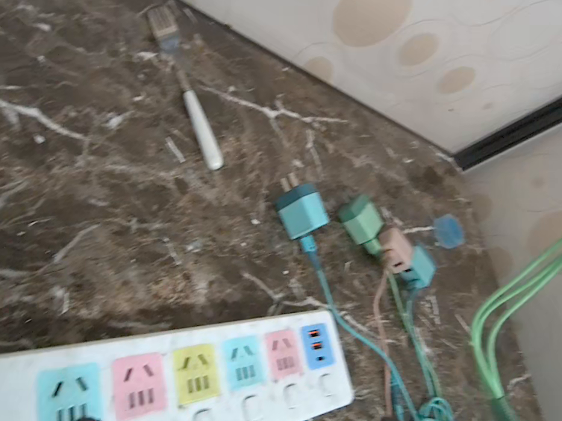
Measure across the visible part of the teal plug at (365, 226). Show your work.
Actual size: about 6.8 cm
Edges: (350, 202), (381, 250)
Size in the image = sqrt((381 - 350)^2 + (250 - 202)^2) = 57 px
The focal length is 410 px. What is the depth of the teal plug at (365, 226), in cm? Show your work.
Distance from the camera = focal length * actual size / size in the image = 410 * 6.8 / 57 = 48.9 cm
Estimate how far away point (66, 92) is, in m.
0.34
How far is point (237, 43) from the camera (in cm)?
50.7
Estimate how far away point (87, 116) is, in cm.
33.8
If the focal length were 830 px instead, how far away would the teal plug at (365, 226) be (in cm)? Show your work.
Distance from the camera = focal length * actual size / size in the image = 830 * 6.8 / 57 = 99.0 cm
